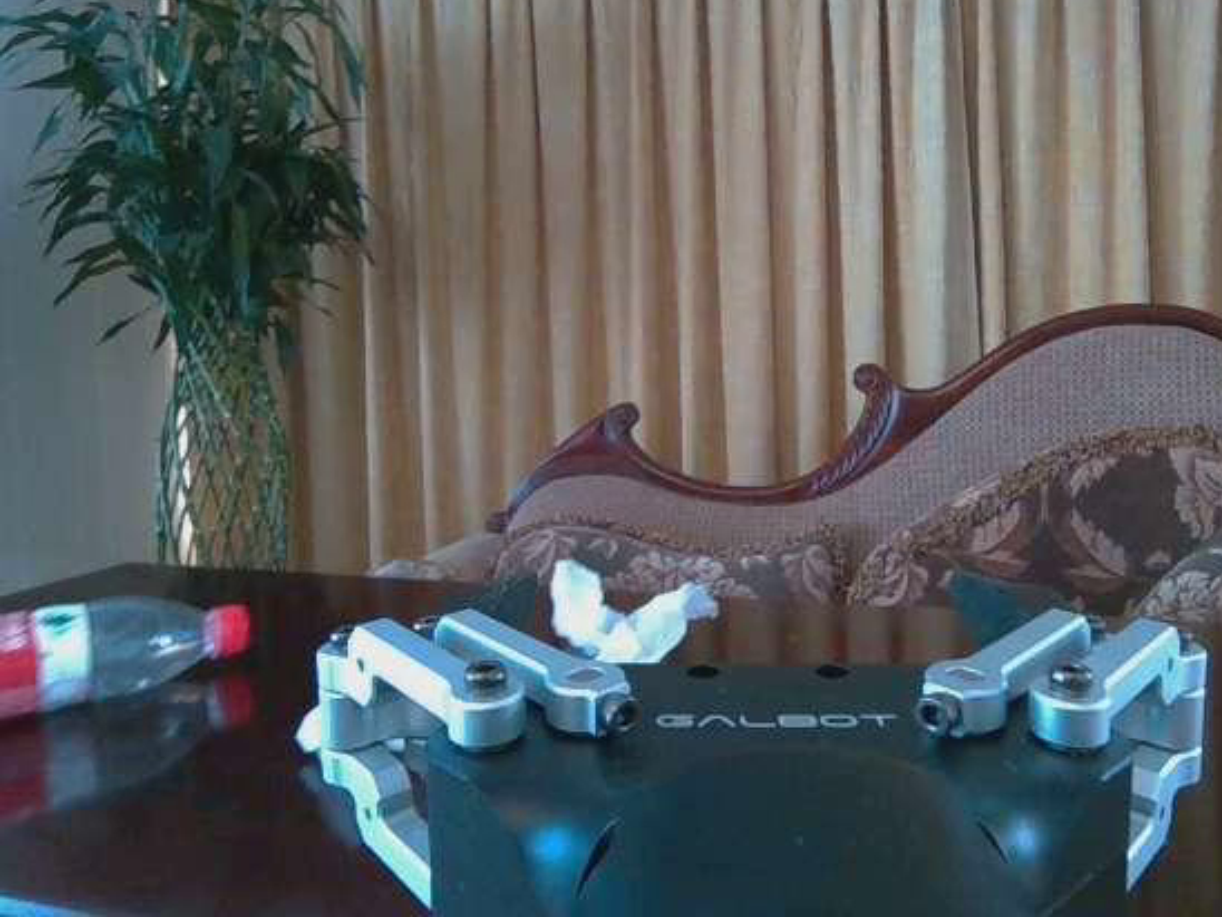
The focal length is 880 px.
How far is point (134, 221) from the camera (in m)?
2.037
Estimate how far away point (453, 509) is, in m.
2.759
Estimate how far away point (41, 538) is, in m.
2.516
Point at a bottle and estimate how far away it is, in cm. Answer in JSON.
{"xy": [112, 648], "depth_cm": 52.5}
